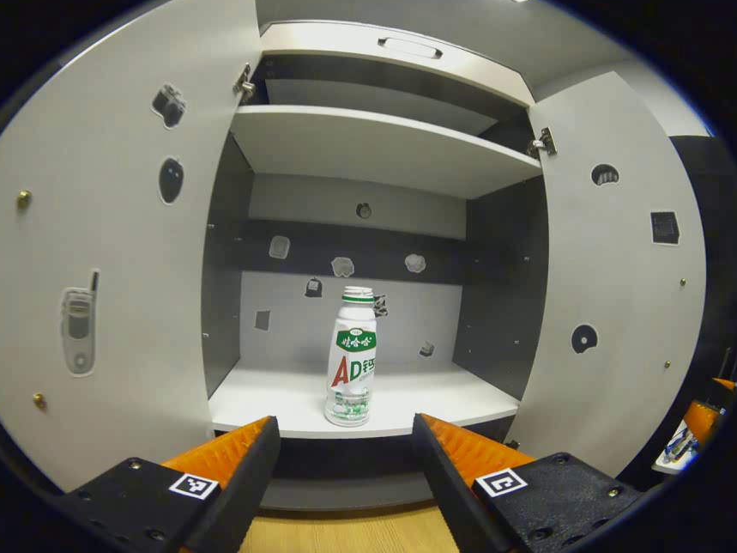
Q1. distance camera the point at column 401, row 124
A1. 31.5 cm

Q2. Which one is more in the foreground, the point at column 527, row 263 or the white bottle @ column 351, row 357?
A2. The white bottle @ column 351, row 357

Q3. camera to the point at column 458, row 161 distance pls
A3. 40.4 cm

